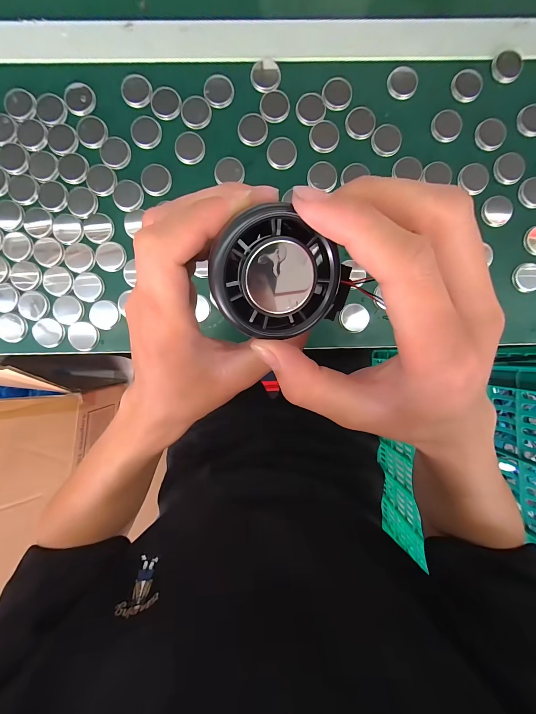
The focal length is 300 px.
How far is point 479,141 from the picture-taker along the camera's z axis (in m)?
0.32

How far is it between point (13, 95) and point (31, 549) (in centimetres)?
44.1

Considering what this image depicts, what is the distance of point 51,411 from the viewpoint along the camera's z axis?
1.558 feet

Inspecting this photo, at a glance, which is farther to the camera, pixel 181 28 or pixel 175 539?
pixel 181 28

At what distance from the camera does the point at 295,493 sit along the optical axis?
0.33 meters

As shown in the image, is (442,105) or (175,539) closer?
(175,539)

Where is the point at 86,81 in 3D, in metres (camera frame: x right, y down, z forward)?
(-0.187, -0.284, 0.307)

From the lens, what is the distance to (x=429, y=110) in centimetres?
31.4

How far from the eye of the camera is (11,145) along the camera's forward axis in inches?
12.06

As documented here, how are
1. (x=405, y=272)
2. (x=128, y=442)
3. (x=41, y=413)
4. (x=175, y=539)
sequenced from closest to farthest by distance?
(x=405, y=272) → (x=128, y=442) → (x=175, y=539) → (x=41, y=413)

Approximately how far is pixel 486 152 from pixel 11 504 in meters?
0.77

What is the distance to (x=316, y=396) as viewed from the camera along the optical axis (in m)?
0.13

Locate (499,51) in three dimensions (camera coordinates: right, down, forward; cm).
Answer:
(24.3, -32.0, 31.2)

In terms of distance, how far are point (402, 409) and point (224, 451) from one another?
330 mm

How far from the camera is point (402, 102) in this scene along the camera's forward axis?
0.31 m

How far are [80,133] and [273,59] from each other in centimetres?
21.3

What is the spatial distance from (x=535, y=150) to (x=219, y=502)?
50.4 centimetres

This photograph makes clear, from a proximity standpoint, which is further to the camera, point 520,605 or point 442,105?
point 442,105

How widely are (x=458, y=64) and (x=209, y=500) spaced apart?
0.53 metres

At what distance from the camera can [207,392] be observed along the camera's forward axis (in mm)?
163

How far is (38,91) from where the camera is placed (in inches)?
12.04

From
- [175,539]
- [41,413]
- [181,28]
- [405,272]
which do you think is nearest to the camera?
[405,272]

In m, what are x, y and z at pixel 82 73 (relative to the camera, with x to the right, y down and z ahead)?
(-0.191, -0.293, 0.308)
